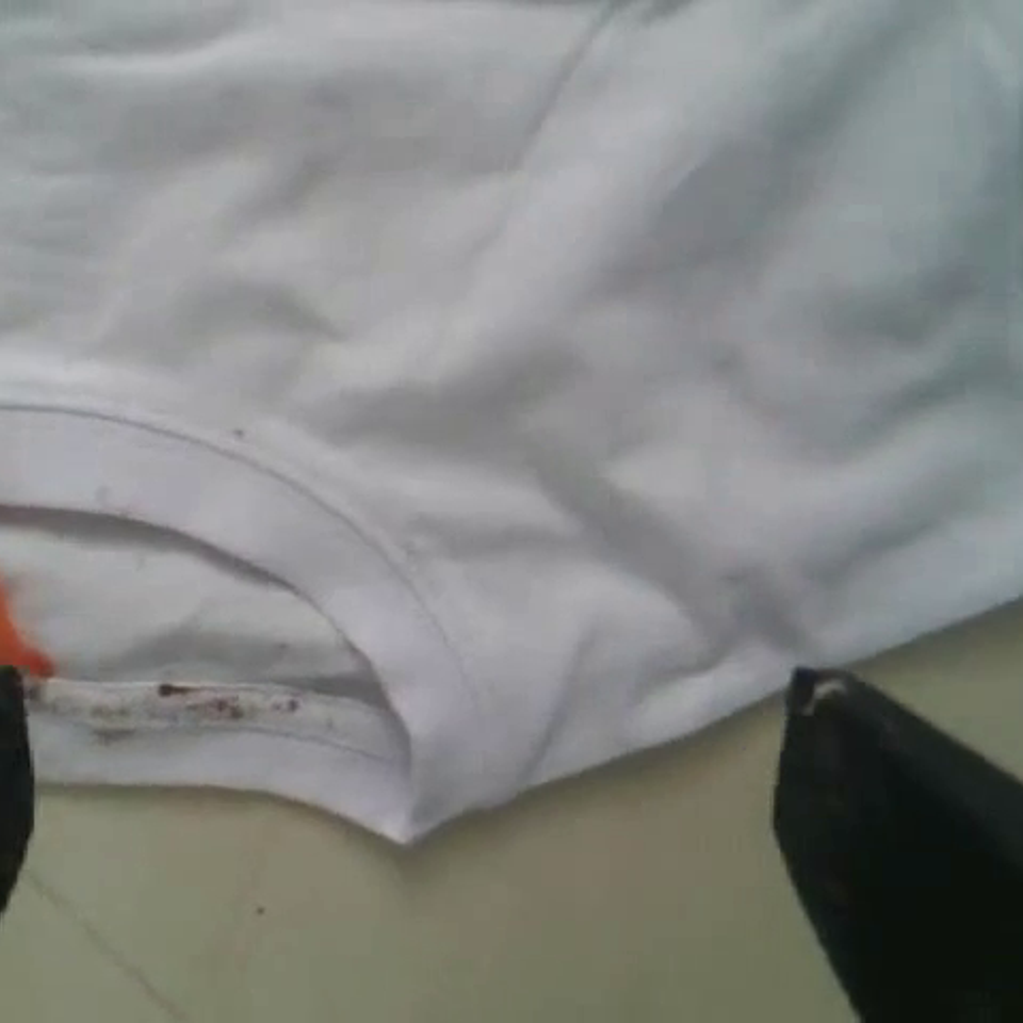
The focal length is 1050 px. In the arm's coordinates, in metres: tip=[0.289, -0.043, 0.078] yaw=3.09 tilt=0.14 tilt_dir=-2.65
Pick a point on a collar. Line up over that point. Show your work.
Collar: pixel (258, 514)
Going straight down, the gripper lands at: (351, 486)
Gap right in the picture ≈ -0.019 m
Gap up in the picture ≈ -0.005 m
Picture right, in the arm's axes = (cos(yaw), sin(yaw)) = (cos(3.09), sin(3.09)) = (-0.999, 0.052)
Picture up, in the arm's axes = (-sin(yaw), cos(yaw)) = (-0.052, -0.999)
Move = gap right × picture right + gap up × picture up = -0.019 × (-0.999, 0.052) + (-0.005) × (-0.052, -0.999) = (0.019, 0.004) m
Goal = tip + move = (0.289, -0.043) + (0.019, 0.004) = (0.308, -0.039) m
Length of the move = √(0.019² + 0.004²) = 0.019 m
Lined up already (within 0.02 m)? 0.019 < 0.02, so yes
